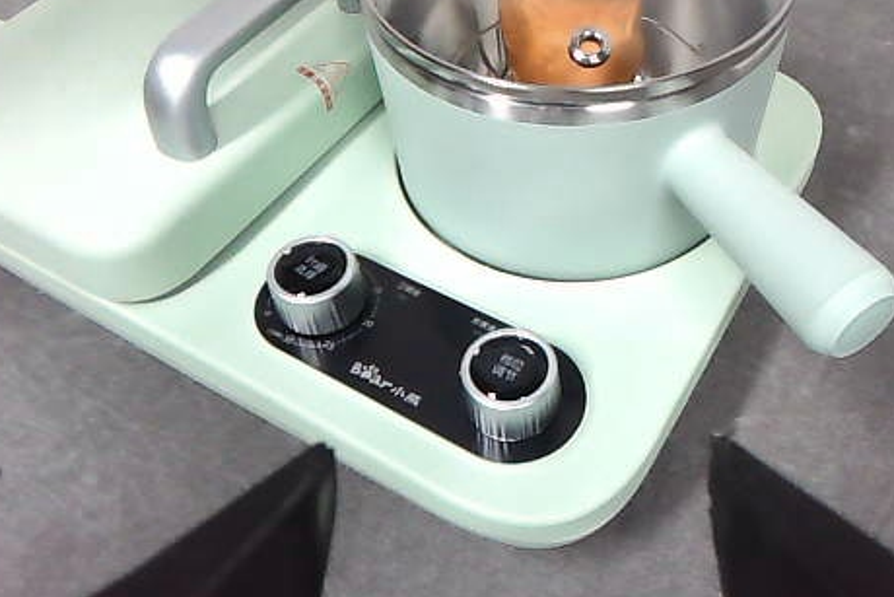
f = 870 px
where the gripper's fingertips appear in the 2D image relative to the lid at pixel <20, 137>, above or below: below
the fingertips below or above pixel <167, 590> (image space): above
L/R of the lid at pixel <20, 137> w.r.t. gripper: left
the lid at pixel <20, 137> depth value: 13.9 in
